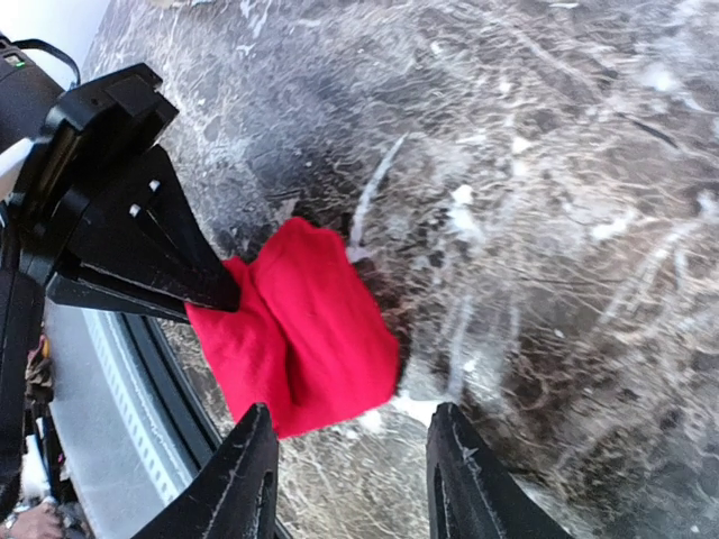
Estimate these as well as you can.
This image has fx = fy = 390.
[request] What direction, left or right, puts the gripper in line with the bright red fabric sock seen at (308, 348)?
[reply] left
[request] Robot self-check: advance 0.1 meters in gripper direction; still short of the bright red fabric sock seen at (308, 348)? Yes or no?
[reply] No
